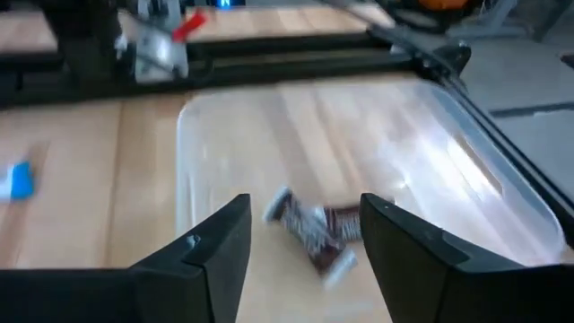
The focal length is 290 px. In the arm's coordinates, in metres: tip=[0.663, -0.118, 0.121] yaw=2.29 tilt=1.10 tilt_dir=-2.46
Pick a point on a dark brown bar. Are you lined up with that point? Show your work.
Dark brown bar: pixel (314, 229)
Where the gripper would land if it went straight down: (287, 298)
Gap right in the picture: about 0.017 m
Gap up in the picture: about 0.042 m
Picture right, in the arm's axes = (cos(yaw), sin(yaw)) = (cos(2.29), sin(2.29)) = (-0.659, 0.752)
Picture up, in the arm's axes = (-sin(yaw), cos(yaw)) = (-0.752, -0.659)
Move = gap right * picture right + gap up * picture up = 0.017 * (-0.659, 0.752) + 0.042 * (-0.752, -0.659) = (-0.043, -0.015) m
Goal = tip + move = (0.663, -0.118) + (-0.043, -0.015) = (0.620, -0.133) m
Length of the move = sqrt((-0.043)^2 + (-0.015)^2) = 0.046 m
Lined up (within 0.02 m)? 0.046 >= 0.02, so no
